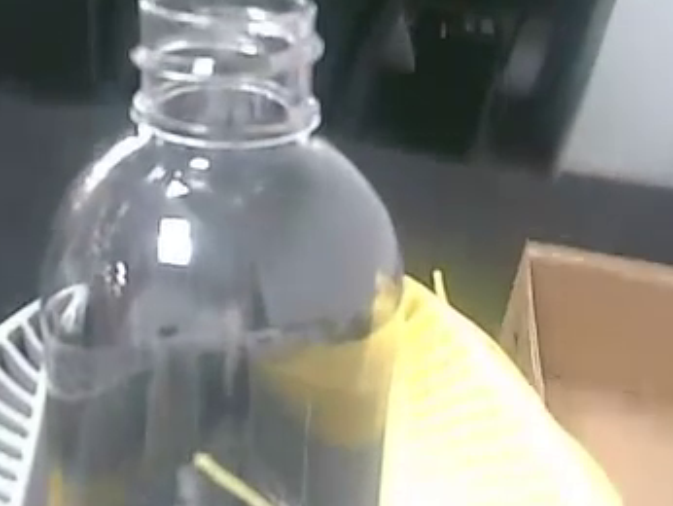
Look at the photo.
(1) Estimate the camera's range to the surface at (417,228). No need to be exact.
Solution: 16 in
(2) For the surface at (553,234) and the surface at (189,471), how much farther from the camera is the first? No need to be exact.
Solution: 13 in
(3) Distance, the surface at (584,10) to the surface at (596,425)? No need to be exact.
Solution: 64 in
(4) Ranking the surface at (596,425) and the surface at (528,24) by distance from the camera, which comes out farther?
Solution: the surface at (528,24)
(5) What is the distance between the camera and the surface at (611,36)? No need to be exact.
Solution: 74 in
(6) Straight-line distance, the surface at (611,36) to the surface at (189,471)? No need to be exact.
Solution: 76 in
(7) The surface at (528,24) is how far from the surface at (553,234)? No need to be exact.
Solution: 60 in
